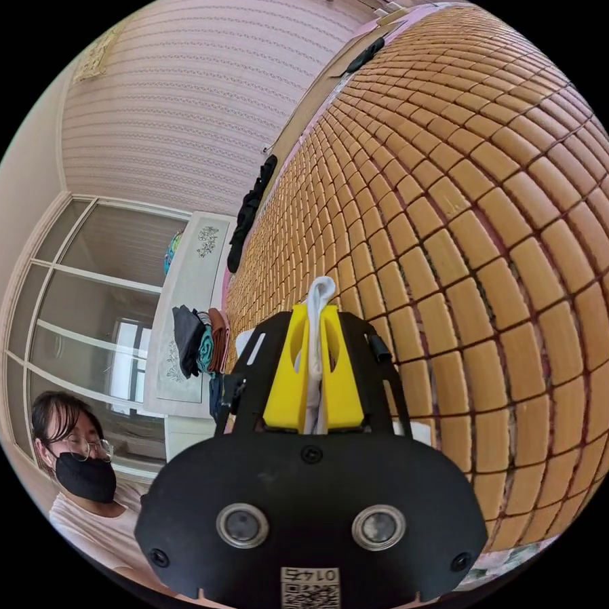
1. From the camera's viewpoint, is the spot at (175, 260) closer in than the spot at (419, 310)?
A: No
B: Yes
A: No
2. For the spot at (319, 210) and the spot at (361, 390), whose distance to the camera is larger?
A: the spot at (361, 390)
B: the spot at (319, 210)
B: the spot at (319, 210)
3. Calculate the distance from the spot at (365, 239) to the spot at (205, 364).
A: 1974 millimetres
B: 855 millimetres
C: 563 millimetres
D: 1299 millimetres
B: 855 millimetres
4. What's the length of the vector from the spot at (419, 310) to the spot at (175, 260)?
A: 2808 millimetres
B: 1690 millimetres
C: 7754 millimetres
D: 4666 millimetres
B: 1690 millimetres
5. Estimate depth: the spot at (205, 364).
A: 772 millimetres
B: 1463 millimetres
A: 772 millimetres
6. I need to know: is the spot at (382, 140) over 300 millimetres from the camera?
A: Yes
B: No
B: No
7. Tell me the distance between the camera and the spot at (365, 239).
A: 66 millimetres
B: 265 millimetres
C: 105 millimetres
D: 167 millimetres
D: 167 millimetres
